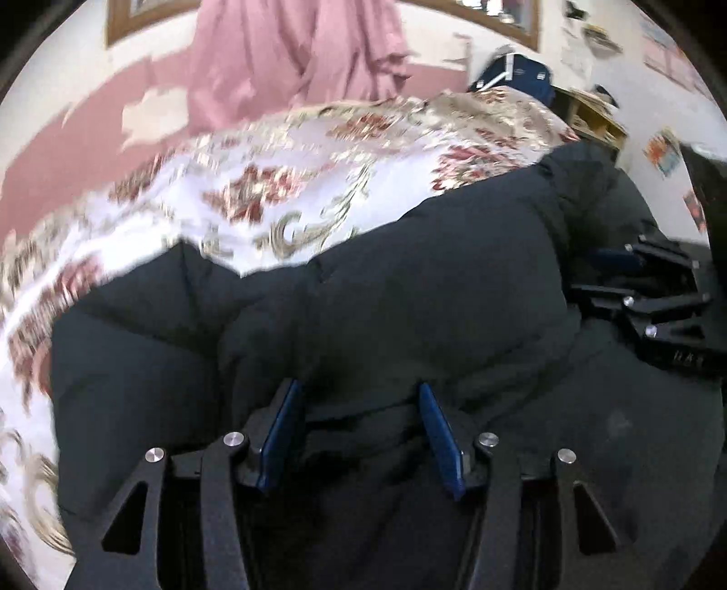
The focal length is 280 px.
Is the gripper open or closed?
The gripper is open.
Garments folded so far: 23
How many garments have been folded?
23 garments have been folded so far.
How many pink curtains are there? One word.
One
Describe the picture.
Black grippers reach toward a dark padded garment lying on a bed with a floral cover, with a pink curtain hanging behind it.
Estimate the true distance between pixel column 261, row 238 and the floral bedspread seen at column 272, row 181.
About 13.0 cm.
